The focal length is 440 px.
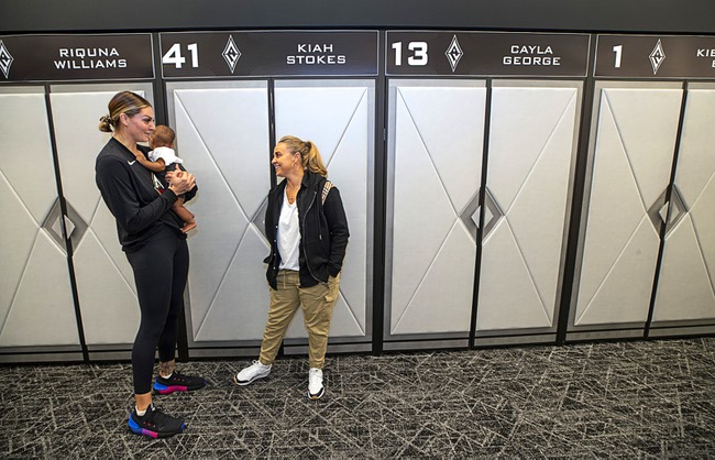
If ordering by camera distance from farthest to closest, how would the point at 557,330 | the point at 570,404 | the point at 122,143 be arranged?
the point at 557,330 → the point at 570,404 → the point at 122,143

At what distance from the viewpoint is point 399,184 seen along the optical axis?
303 centimetres

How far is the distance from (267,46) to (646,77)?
2606mm

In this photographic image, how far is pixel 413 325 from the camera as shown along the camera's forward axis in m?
3.25

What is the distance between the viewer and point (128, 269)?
9.95 feet

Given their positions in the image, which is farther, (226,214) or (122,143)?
(226,214)

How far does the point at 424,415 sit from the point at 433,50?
2295mm

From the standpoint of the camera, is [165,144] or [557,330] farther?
[557,330]

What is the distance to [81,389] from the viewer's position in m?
2.86

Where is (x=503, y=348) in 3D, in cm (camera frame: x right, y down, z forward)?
(112, 91, 337)

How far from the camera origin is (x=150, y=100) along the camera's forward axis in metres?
2.83

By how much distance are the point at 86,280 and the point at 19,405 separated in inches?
32.9

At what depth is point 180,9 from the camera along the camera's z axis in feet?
8.93

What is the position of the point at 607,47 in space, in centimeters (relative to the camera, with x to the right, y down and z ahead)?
(171, -124, 299)

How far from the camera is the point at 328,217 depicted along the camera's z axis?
8.61 ft

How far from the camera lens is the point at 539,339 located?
11.1 feet

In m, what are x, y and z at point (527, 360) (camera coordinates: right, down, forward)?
(1.24, 0.95, 3.19)

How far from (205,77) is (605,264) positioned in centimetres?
317

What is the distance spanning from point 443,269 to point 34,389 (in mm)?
2869

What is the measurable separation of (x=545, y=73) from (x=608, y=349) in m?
2.12

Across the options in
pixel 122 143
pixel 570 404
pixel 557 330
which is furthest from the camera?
pixel 557 330

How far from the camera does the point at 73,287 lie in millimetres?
3051

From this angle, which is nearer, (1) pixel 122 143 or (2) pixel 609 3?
(1) pixel 122 143
